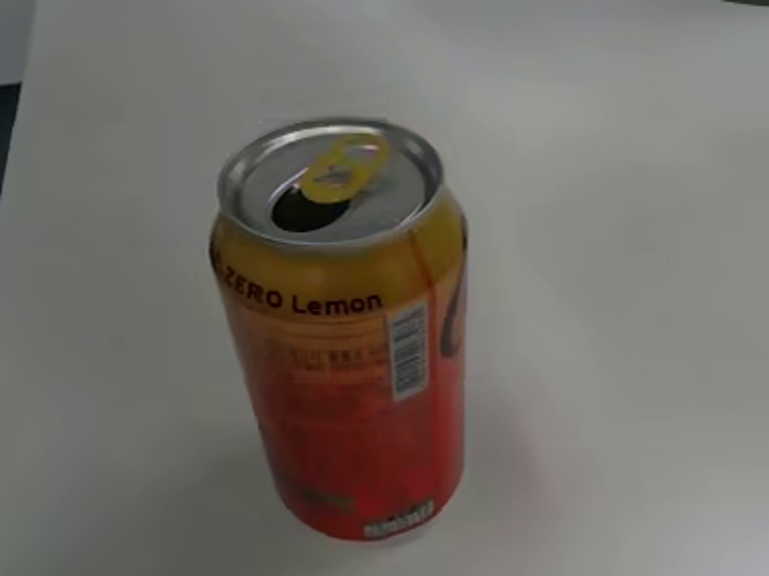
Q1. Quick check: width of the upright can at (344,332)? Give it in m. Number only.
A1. 0.061

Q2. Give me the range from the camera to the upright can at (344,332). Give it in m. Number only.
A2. 0.188

